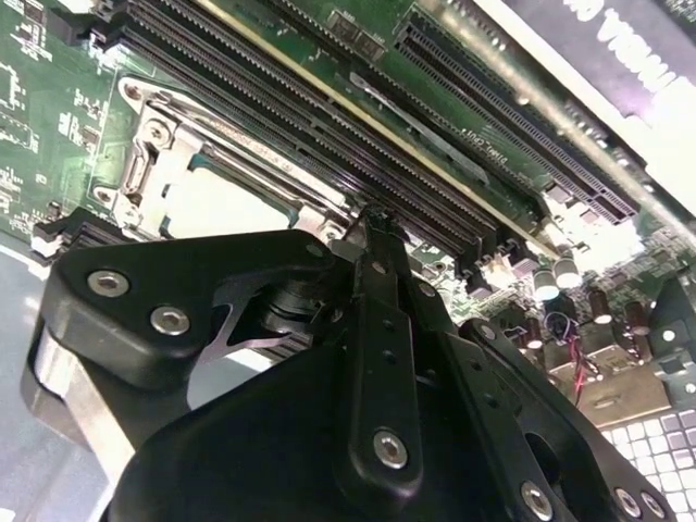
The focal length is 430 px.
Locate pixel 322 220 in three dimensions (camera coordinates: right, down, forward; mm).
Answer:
(-9, -14, 159)

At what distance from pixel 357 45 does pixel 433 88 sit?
0.025 metres

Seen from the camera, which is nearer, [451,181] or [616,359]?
[451,181]

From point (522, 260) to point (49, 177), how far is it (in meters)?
0.185

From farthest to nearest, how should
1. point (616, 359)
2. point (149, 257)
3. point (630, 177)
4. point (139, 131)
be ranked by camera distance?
1. point (616, 359)
2. point (139, 131)
3. point (149, 257)
4. point (630, 177)

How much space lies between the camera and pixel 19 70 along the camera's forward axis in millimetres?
142

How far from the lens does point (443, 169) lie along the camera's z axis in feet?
0.443

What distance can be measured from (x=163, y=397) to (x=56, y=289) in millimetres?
24

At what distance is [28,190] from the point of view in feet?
0.600

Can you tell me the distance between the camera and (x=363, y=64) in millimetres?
120

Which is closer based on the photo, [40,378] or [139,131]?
[40,378]

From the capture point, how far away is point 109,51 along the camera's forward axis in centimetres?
13.1

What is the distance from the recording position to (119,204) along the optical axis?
17.2cm

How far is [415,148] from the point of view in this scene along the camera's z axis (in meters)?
0.133

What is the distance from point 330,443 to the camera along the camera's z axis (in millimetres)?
67

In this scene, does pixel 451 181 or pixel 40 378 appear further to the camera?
pixel 451 181

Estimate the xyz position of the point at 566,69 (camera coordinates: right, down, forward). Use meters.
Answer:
(0.026, -0.022, 0.050)

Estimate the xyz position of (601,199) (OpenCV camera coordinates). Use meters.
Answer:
(0.076, -0.018, 0.127)

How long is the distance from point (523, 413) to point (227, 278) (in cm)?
7.2

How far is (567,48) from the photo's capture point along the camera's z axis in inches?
1.91

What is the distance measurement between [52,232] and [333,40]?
0.140 meters

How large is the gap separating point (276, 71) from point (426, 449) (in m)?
0.106

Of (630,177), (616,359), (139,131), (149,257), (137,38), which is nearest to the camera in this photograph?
(630,177)
